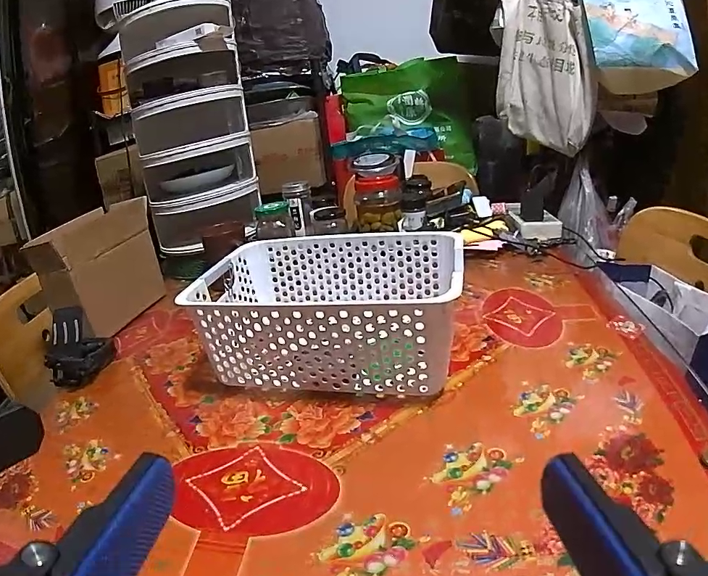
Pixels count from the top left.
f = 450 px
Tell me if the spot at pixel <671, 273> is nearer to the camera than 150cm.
Yes.
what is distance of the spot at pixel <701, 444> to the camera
32.0cm.
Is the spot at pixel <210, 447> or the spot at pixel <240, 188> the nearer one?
The spot at pixel <210, 447>.
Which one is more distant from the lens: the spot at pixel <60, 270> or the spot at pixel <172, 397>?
The spot at pixel <60, 270>.
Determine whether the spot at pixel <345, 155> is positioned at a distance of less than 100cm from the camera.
No.
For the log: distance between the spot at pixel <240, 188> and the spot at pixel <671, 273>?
88.5cm.
